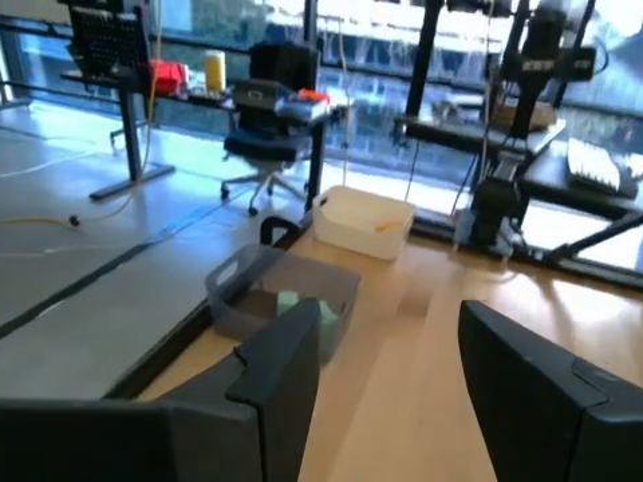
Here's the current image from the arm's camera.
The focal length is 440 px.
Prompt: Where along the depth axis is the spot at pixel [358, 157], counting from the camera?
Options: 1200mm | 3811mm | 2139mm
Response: 3811mm

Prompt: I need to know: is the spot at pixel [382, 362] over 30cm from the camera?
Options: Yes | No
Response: Yes

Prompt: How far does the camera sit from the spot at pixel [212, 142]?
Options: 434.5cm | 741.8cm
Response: 434.5cm

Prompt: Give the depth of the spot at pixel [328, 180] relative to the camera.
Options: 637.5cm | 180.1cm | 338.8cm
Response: 338.8cm

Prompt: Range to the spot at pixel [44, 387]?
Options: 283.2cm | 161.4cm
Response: 161.4cm

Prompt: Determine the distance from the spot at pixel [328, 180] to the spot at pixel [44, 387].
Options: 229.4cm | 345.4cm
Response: 229.4cm

